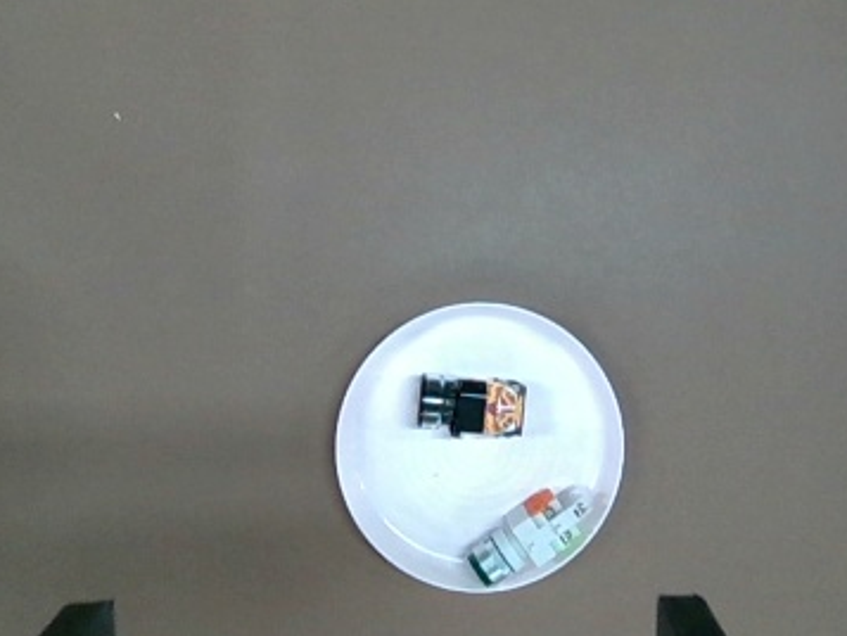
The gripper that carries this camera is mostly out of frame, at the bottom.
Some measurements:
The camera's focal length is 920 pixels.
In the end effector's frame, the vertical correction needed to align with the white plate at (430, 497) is 12.9 centimeters down.
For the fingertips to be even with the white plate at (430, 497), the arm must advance 41.7 centimeters.
